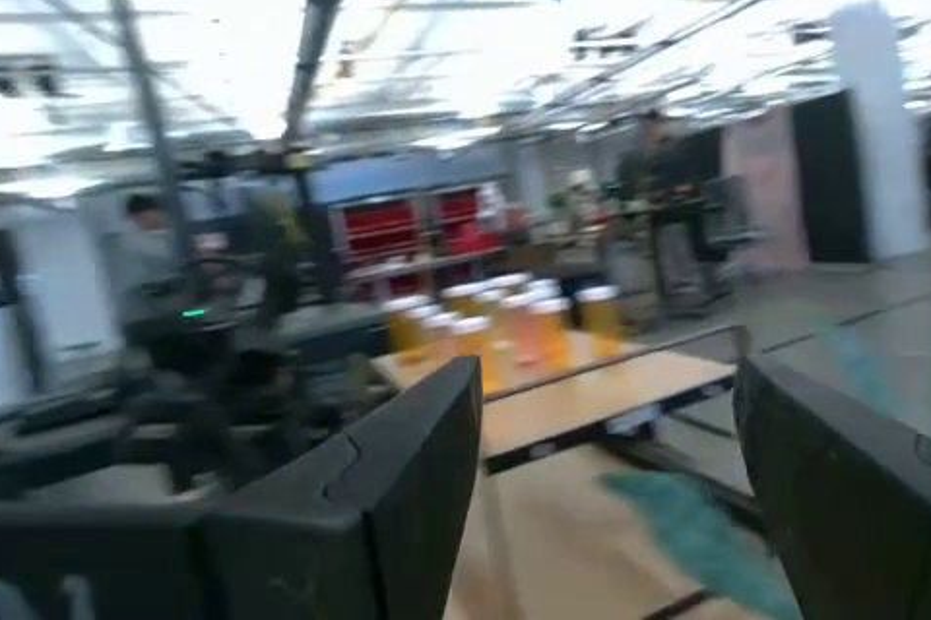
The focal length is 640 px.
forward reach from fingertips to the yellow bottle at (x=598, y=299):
40.7 centimeters
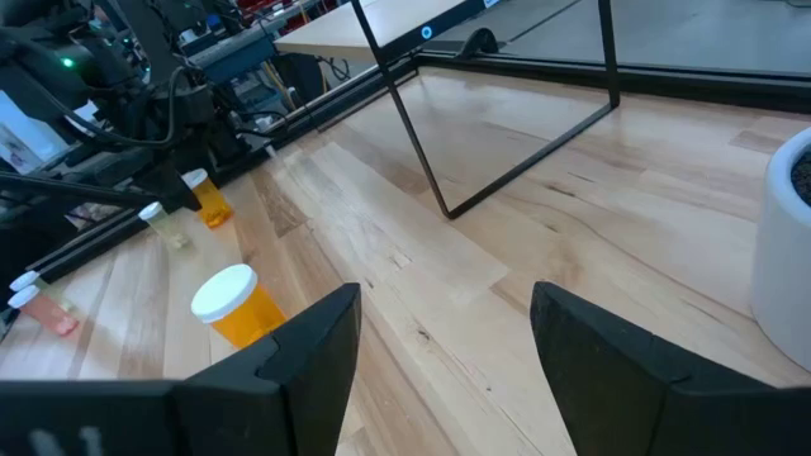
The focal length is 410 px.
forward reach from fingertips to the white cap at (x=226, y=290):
14.0 centimeters
